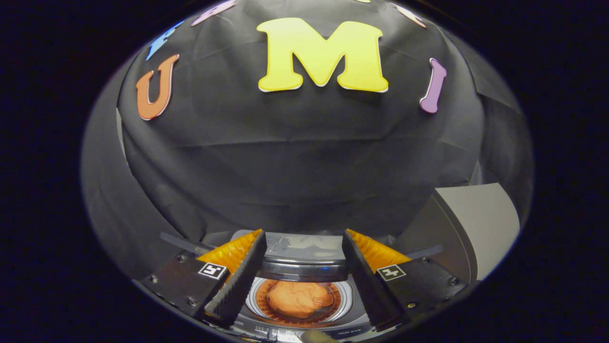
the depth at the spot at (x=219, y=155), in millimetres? 453 millimetres, roughly.
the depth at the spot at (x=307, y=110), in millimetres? 391 millimetres, roughly.
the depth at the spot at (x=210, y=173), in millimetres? 495 millimetres, roughly.
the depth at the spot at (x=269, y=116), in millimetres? 393 millimetres, roughly.
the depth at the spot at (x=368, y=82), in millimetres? 331 millimetres, roughly.
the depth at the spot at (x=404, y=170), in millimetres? 562 millimetres, roughly.
